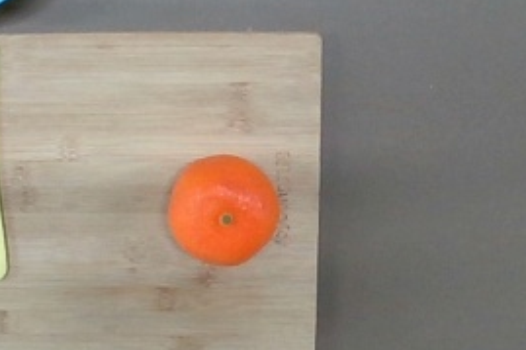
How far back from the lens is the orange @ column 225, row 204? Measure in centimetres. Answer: 48.8 cm
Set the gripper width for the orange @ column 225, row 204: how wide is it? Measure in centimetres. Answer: 7.2 cm
